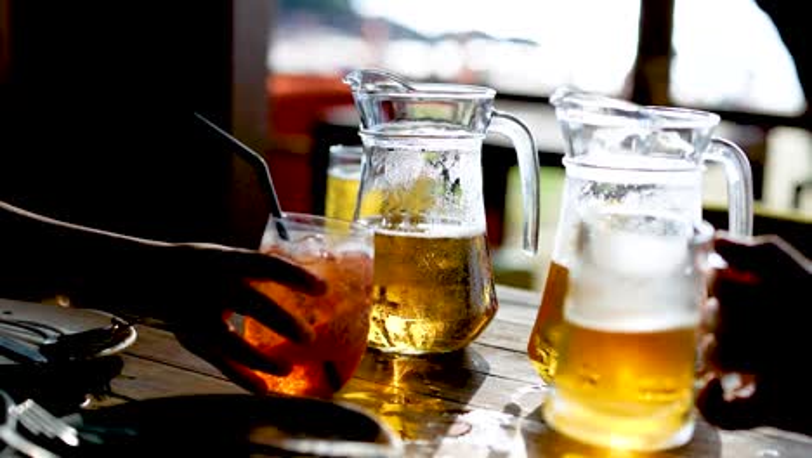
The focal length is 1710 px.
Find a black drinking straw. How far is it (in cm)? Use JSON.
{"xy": [257, 169], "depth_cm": 126.2}
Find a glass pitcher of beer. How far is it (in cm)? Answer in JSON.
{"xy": [632, 183], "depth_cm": 118.8}
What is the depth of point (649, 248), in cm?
110.2
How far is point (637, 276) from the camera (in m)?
1.096
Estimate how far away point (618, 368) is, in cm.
109.5
